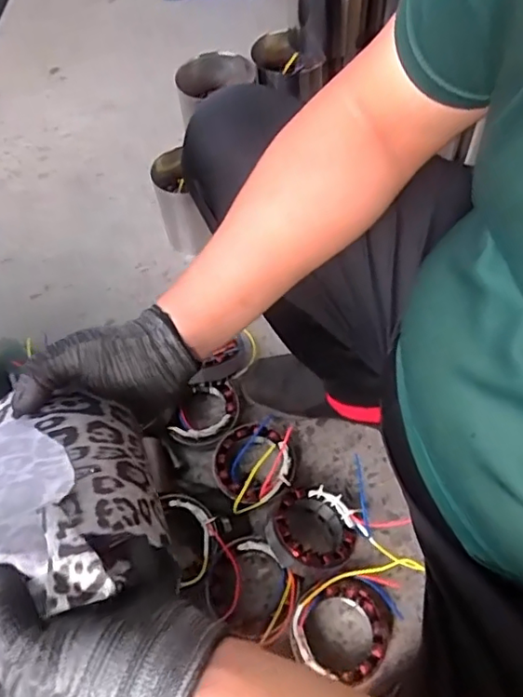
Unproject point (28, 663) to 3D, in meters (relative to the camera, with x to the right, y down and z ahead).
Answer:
(-0.107, 0.144, 0.264)

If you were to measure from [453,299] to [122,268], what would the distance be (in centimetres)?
80.8

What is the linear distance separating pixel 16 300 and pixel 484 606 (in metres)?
0.905

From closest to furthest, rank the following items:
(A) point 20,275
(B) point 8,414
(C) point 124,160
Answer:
(B) point 8,414, (A) point 20,275, (C) point 124,160

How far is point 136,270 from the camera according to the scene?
106.3cm

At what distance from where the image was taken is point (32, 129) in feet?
4.195

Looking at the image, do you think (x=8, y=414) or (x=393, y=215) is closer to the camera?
(x=8, y=414)

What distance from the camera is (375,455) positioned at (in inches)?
33.25

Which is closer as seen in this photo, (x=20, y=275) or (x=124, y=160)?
(x=20, y=275)

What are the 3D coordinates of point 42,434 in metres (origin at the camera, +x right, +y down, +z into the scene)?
(-0.147, 0.057, 0.383)

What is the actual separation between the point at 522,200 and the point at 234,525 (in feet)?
1.966

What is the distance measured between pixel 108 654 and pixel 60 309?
2.695 feet

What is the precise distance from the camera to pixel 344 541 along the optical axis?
753 mm

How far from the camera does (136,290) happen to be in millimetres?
1020

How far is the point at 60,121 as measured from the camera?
129.5cm

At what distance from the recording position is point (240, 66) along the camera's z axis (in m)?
0.856

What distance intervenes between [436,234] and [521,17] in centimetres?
26.3

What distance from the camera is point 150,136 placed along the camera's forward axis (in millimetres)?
1309

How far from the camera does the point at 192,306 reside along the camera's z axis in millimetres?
445

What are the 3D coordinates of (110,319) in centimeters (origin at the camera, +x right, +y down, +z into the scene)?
(-26.9, -5.2, 100.6)

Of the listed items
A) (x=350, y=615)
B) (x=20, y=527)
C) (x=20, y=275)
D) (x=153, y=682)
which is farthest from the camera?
(x=20, y=275)

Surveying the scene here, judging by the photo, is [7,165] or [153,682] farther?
[7,165]

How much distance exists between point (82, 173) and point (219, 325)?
2.957 ft
